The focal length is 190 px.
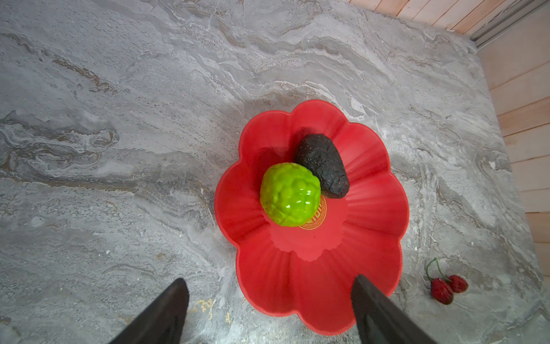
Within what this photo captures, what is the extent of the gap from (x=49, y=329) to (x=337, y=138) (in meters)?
0.372

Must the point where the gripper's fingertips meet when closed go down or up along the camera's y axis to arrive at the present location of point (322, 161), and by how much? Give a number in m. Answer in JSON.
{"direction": "up", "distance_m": 0.068}

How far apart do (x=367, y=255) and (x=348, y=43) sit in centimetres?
35.5

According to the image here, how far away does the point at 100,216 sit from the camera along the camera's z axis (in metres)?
0.208

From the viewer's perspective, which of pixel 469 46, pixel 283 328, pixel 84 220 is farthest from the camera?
pixel 469 46

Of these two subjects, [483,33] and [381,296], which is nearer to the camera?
[381,296]

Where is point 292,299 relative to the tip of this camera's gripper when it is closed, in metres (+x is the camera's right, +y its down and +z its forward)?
(0.026, 0.072, 0.115)

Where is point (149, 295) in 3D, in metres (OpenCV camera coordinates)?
(-0.129, 0.118, 0.207)

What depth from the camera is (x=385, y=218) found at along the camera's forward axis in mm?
273

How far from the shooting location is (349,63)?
358mm

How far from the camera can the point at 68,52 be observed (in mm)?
230

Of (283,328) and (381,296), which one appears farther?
(283,328)

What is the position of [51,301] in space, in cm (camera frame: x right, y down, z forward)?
(-21.0, 11.2, 18.5)

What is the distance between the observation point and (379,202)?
281 mm

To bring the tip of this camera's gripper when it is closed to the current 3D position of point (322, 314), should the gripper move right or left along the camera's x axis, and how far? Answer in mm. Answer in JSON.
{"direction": "right", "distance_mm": 59}

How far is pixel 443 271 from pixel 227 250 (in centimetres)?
36.8

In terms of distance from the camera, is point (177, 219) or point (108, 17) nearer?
point (177, 219)

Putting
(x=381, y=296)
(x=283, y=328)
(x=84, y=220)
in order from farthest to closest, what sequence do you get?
(x=283, y=328)
(x=84, y=220)
(x=381, y=296)

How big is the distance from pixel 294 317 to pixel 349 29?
0.472 m

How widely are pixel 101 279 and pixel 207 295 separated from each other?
10.9 cm

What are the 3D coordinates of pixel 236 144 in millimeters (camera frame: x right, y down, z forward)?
(-46, -43, 267)

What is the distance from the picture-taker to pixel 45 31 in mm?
228

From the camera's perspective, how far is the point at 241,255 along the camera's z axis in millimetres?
195

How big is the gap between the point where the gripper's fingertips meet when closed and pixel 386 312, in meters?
0.050

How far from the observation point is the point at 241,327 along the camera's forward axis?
0.742ft

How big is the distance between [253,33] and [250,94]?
10.2cm

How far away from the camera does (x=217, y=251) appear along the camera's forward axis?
0.234 metres
